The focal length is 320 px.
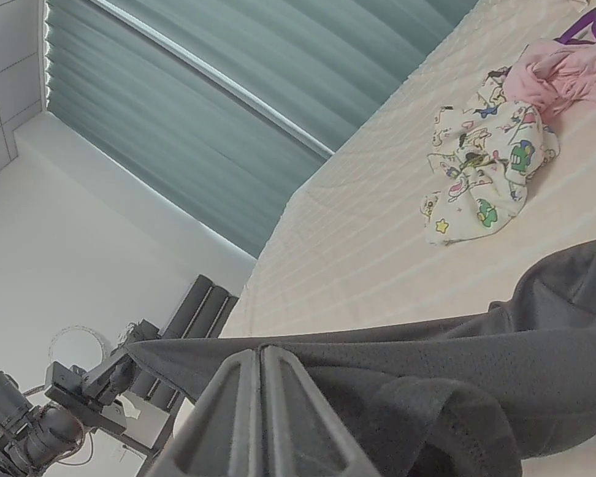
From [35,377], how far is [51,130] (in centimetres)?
237.8

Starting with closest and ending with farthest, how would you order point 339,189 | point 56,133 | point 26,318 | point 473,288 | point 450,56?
point 473,288, point 450,56, point 339,189, point 26,318, point 56,133

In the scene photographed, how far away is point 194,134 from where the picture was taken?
89.99 inches

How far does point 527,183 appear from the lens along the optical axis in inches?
16.86

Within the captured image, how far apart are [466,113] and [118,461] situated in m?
3.15

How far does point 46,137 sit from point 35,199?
64.7cm

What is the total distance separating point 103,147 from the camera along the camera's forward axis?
2.71 metres

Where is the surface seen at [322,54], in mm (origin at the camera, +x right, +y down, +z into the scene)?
(162, -1004, 1585)

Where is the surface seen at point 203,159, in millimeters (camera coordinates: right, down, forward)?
(-770, -635, 2458)

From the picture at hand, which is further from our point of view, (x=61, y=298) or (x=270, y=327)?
(x=61, y=298)

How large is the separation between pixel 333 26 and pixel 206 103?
103.9 centimetres

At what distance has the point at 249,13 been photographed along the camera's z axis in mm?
1489

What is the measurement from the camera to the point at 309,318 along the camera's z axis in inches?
32.65

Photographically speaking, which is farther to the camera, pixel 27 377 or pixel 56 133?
pixel 56 133

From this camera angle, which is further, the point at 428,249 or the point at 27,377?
the point at 27,377

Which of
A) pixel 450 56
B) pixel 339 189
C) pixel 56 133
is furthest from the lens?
pixel 56 133

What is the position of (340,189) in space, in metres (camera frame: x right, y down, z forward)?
(0.168, -0.186, 1.231)

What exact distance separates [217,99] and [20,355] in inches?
106.22

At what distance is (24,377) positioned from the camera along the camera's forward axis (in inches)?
79.17

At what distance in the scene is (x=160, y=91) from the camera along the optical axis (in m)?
2.05

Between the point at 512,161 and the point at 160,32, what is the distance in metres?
2.13

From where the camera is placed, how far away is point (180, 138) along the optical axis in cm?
235.7

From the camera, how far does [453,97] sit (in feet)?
2.56
